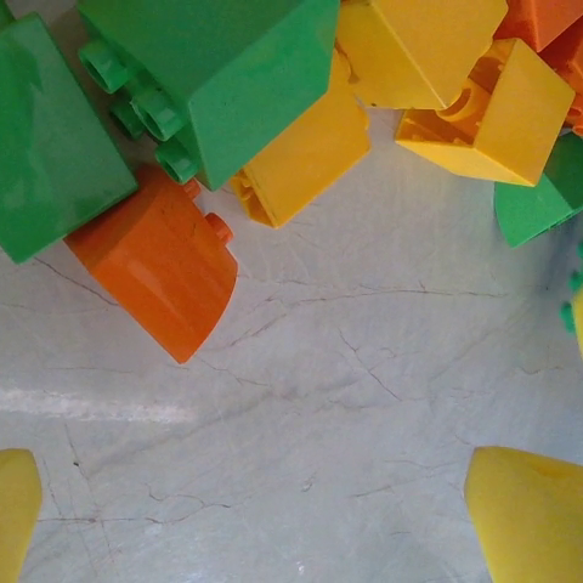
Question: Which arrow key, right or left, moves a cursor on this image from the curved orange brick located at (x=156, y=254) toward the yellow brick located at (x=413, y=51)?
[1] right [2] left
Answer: 1

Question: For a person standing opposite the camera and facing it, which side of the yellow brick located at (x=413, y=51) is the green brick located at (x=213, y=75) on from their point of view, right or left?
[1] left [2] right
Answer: 2

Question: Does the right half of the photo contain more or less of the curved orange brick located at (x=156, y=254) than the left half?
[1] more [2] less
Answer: 2

